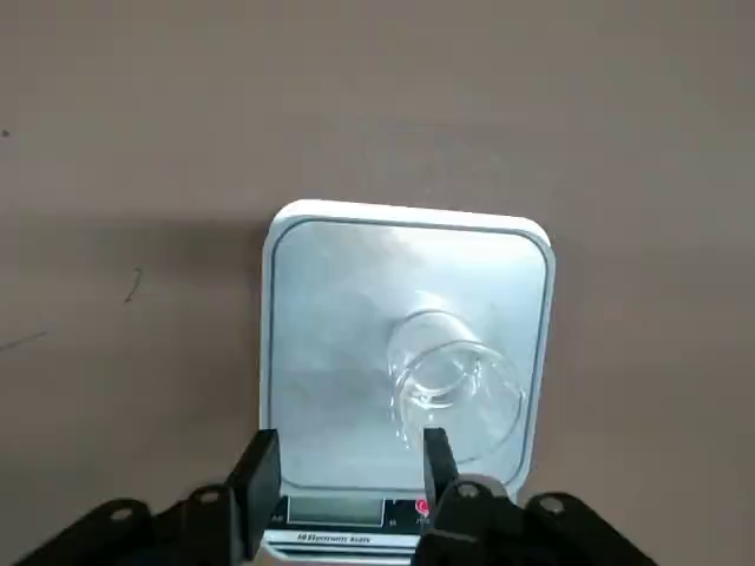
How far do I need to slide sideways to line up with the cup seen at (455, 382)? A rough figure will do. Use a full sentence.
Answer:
Lining my fingers up with the cup seen at (455, 382) takes a sideways move of 2 inches right.
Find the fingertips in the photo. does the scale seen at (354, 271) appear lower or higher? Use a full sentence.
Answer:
In the photo, the scale seen at (354, 271) appears higher than the fingertips.
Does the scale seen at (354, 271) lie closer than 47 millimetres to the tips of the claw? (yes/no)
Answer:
No.
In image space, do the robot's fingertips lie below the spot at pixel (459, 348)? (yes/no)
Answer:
Yes.
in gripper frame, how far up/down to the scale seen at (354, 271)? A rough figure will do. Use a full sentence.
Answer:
The up/down offset of the scale seen at (354, 271) from the tool axis, in the end effector's frame, is 2 inches up.
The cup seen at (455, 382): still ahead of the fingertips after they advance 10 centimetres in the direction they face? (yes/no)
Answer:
No.
